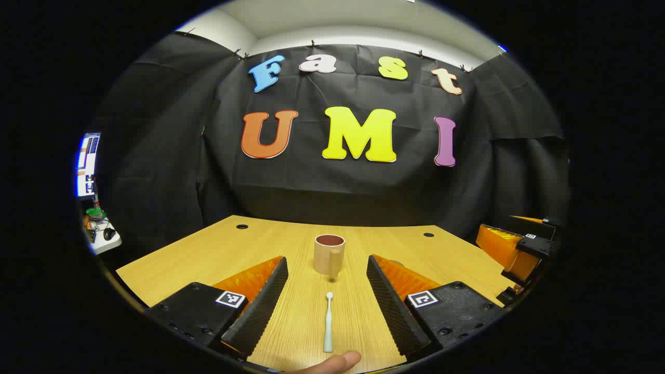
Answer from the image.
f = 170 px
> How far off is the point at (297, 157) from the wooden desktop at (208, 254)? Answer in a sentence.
I'd say 55.4 cm.
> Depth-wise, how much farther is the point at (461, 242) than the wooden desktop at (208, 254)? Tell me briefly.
Roughly 16.2 cm farther from the camera.
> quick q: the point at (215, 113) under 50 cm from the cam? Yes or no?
no
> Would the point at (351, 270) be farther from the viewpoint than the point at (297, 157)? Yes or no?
no
